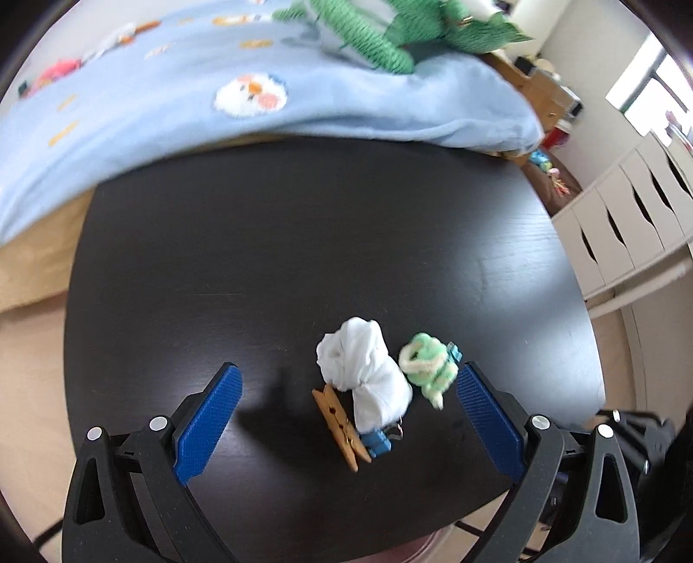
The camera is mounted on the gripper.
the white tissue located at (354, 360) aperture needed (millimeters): 39
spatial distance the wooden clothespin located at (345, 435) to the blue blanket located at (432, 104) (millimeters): 362
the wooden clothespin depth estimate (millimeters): 151
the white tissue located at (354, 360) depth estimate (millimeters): 148
